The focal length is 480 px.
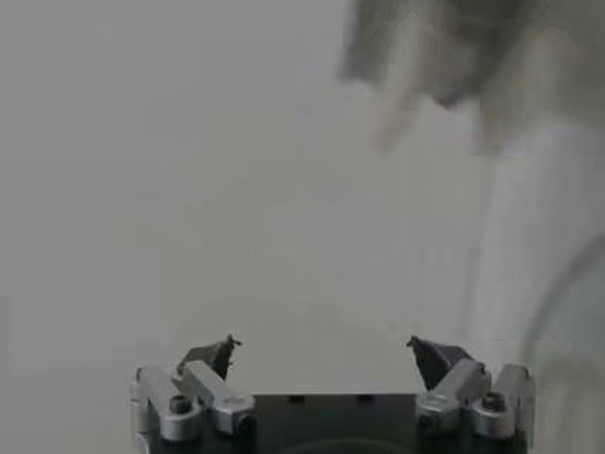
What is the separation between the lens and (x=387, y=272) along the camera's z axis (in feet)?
2.010

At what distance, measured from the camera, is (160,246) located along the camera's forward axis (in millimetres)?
577

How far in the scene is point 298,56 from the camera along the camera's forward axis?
0.644 meters

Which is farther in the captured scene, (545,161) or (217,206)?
(217,206)

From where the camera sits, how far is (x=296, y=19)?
25.75 inches

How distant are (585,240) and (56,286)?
0.543 meters

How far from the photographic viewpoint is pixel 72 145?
1.895 ft

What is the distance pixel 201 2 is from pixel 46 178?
30.6cm

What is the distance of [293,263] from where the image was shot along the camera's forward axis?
59.9 cm

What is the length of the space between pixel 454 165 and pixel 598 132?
28.1 centimetres

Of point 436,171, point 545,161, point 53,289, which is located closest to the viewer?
point 545,161

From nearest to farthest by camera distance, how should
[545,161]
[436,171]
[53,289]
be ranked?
[545,161]
[53,289]
[436,171]

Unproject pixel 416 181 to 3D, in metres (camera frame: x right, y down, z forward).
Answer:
(0.150, -0.059, 0.633)

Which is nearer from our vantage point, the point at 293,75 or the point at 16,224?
the point at 16,224

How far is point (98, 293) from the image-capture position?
558mm

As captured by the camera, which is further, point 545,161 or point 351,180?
point 351,180

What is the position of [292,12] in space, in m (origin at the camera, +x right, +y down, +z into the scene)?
(-0.014, -0.292, 0.655)

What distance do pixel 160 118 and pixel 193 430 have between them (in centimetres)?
51.4

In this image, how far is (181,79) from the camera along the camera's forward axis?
0.614 meters

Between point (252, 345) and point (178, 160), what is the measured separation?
0.248 meters

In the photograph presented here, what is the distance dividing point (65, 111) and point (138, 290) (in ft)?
0.784

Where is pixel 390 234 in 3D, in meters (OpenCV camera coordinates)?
(0.114, 0.011, 0.620)

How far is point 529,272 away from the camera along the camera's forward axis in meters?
0.451
